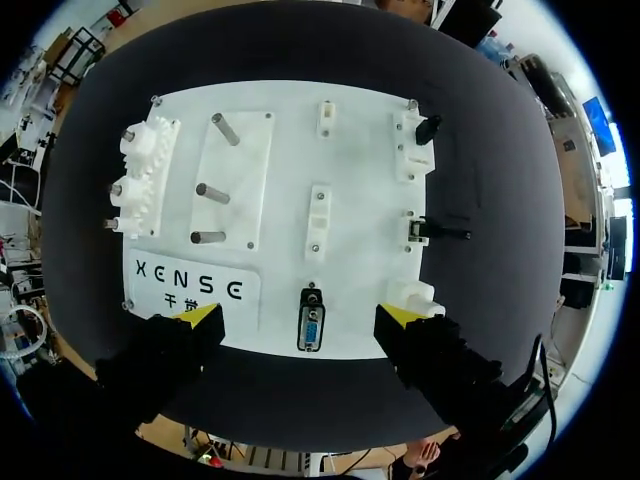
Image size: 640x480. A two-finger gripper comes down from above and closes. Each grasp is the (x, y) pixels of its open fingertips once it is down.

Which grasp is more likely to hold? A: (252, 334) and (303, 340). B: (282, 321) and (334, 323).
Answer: B

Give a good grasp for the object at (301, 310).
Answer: [[283, 311], [336, 313]]

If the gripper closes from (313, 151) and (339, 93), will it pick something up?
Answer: Yes

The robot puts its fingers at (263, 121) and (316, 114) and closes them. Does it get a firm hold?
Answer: No

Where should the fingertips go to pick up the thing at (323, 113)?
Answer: [[304, 118], [346, 119]]

